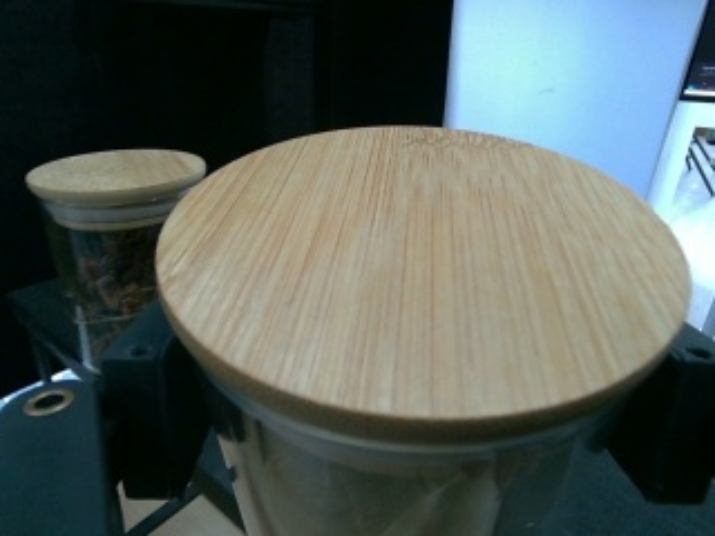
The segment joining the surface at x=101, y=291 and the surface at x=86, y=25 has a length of 1058 millimeters.
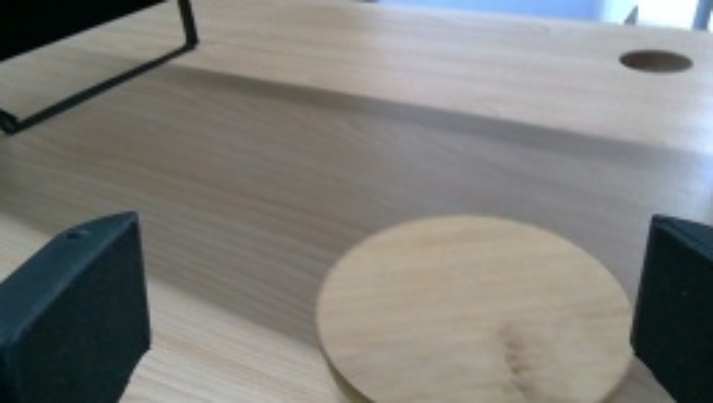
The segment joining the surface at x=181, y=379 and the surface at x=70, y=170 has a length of 208 millimeters.
